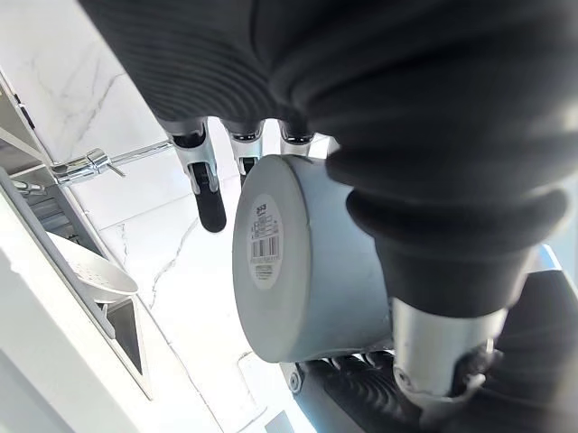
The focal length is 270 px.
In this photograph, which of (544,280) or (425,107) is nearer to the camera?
(425,107)

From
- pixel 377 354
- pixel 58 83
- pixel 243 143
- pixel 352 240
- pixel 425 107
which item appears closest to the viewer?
pixel 425 107

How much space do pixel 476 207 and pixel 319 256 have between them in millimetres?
39

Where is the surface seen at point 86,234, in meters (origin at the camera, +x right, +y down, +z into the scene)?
(-0.463, 0.022, 0.603)

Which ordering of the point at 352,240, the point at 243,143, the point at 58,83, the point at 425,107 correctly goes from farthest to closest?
1. the point at 58,83
2. the point at 243,143
3. the point at 352,240
4. the point at 425,107

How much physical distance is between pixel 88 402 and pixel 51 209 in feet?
1.512

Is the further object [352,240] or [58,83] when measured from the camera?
[58,83]

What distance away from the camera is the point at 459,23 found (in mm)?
41

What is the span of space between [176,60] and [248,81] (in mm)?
17

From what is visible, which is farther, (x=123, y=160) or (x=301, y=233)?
(x=123, y=160)

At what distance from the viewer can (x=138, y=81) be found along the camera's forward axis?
0.251ft

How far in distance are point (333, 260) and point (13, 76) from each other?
78.9 centimetres

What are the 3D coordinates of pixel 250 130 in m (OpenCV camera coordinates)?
(-0.021, -0.044, 0.127)

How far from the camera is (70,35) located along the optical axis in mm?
563

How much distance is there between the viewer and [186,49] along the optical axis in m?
0.062

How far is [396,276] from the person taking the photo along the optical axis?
6.5 centimetres

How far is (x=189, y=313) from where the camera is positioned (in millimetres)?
807

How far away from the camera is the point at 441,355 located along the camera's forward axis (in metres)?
0.071

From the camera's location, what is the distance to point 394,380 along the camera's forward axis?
94 millimetres

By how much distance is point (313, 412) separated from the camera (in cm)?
10.5

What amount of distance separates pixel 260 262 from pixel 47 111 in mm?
729

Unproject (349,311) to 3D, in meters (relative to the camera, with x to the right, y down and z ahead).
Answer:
(0.016, 0.027, 0.084)

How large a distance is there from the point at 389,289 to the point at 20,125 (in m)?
0.688
